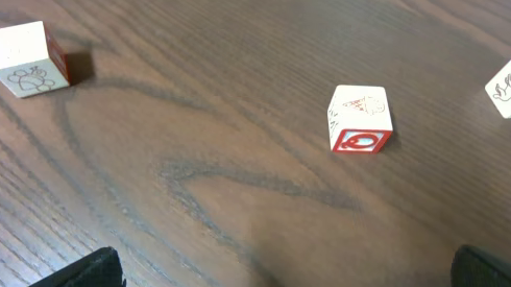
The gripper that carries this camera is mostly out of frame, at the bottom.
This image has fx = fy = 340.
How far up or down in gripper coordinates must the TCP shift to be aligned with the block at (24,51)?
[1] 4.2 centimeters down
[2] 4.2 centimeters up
2
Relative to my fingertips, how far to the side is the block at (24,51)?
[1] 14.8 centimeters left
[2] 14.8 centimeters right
1
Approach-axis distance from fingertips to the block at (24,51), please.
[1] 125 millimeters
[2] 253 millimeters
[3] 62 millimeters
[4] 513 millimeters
1
